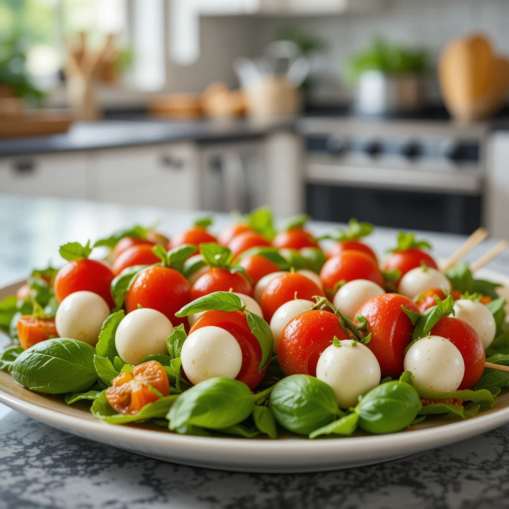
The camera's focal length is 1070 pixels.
Q: Between the red cherry tomato at <388, 331> and the skewer stick at <465, 248>, what's the distance? Reply in plain English.
A: 15.0 cm
Q: is the camera less than 30 cm away from the red cherry tomato at <388, 331>
(Y/N)
A: N
Q: How far does the camera sit from the skewer stick at <465, 248>? Reply in plain English.
A: I'd say 55.5 cm.
Q: Please report the distance between the lens and the roasted orange tomato at <138, 387>. Reply in plain English.
A: It's 39.7 cm away.
